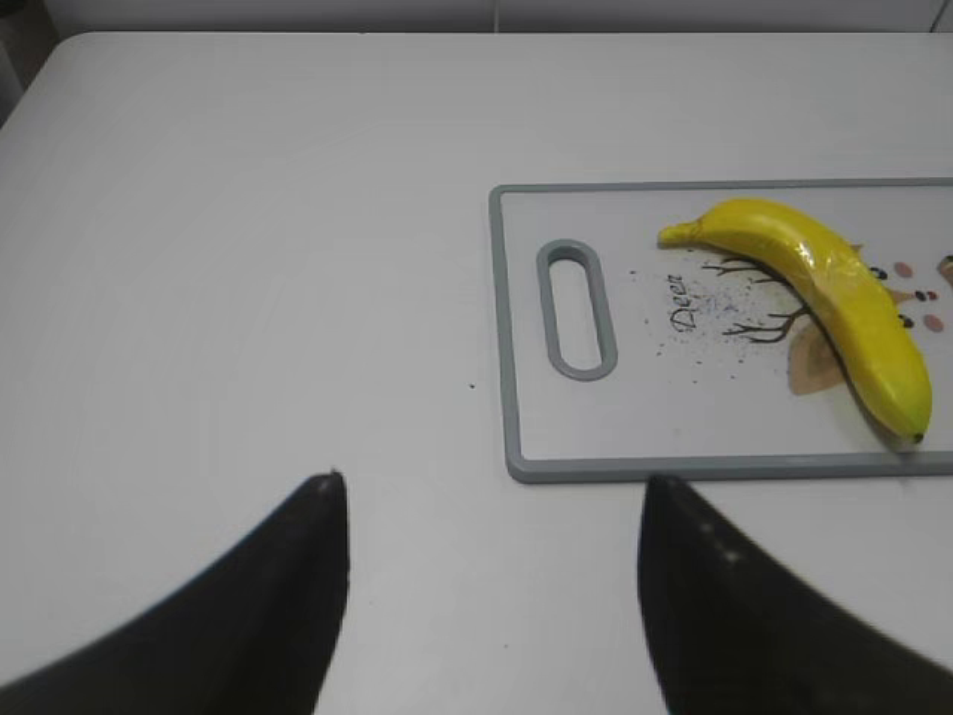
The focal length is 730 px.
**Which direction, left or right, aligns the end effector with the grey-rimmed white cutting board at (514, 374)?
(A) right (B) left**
A

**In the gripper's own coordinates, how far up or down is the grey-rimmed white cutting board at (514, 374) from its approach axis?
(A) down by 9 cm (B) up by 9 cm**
A

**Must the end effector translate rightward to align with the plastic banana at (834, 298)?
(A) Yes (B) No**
A

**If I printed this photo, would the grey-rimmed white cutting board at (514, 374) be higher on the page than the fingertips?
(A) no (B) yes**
B

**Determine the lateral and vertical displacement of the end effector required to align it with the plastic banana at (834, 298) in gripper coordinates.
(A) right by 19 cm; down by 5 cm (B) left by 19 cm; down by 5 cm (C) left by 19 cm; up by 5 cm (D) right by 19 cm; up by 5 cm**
A

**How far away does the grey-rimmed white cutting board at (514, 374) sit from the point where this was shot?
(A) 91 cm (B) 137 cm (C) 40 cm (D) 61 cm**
C

